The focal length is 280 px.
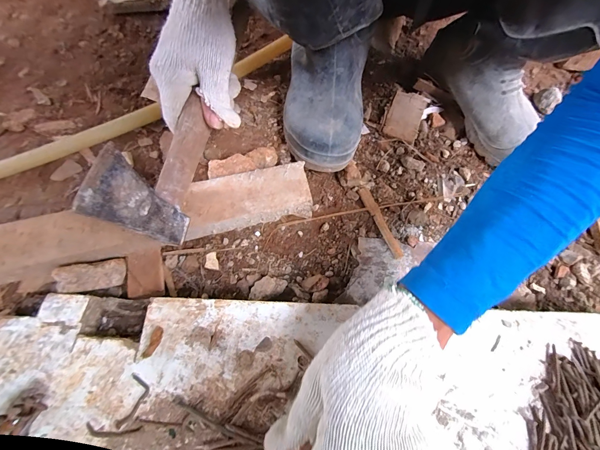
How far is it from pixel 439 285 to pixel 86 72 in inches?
21.57

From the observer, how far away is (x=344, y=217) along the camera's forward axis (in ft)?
1.17

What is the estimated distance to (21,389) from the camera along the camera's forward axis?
0.24 metres

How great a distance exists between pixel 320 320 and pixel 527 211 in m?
0.19

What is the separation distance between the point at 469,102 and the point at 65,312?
1.750ft

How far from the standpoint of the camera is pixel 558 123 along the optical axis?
8.63 inches

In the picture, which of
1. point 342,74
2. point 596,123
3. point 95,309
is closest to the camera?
point 596,123

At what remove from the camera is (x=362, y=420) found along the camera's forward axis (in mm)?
174

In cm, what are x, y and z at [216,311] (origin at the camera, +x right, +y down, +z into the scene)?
(-7.9, 8.2, 26.9)

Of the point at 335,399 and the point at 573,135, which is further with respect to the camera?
the point at 573,135

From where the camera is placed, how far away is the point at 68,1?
48.2 cm

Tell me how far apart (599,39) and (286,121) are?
33.3 cm

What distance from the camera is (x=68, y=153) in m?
0.37

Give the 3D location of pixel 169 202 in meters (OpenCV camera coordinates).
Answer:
(-0.122, -0.021, 0.264)

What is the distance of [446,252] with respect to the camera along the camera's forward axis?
222mm

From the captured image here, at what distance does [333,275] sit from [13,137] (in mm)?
463

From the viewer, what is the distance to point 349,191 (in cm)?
37.3

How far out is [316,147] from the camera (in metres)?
0.34

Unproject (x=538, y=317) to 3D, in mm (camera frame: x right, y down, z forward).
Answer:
(232, 90, 277)

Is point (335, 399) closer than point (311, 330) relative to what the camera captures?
Yes

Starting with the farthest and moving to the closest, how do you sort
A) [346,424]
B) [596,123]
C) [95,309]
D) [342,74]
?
[342,74] > [95,309] > [596,123] > [346,424]

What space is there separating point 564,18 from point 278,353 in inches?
16.93
